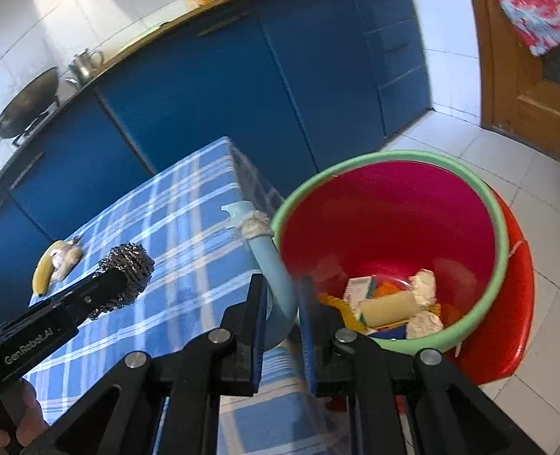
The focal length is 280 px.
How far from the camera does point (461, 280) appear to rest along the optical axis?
1.046 feet

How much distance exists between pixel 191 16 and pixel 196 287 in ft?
2.091

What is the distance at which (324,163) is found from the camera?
98.5 centimetres

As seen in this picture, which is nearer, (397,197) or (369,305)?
(397,197)

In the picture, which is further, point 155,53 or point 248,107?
point 248,107

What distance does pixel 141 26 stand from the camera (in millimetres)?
788

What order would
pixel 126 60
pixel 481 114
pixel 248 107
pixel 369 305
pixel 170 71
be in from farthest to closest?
pixel 481 114
pixel 248 107
pixel 170 71
pixel 126 60
pixel 369 305

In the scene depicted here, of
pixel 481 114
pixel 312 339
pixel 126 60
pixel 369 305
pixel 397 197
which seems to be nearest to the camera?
pixel 312 339

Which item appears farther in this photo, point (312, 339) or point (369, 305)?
point (369, 305)

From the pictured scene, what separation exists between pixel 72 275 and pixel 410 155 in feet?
1.856

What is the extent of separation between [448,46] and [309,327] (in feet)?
4.321

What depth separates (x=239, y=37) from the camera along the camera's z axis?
1.975ft

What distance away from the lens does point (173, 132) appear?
659 millimetres

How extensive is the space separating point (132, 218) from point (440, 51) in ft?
4.324

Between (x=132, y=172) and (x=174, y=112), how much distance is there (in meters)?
0.197

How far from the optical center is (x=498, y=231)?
0.201 m

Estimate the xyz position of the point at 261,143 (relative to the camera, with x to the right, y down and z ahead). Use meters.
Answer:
(-0.056, -0.256, 0.813)

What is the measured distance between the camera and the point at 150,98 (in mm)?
580

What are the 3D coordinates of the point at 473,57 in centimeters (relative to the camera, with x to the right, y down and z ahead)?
(81.4, -69.5, 76.6)

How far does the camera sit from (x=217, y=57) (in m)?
0.607

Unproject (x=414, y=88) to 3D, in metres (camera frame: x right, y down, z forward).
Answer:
(0.621, -0.631, 1.033)

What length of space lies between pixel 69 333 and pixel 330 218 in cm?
31.6

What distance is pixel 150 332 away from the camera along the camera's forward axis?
24.1 centimetres
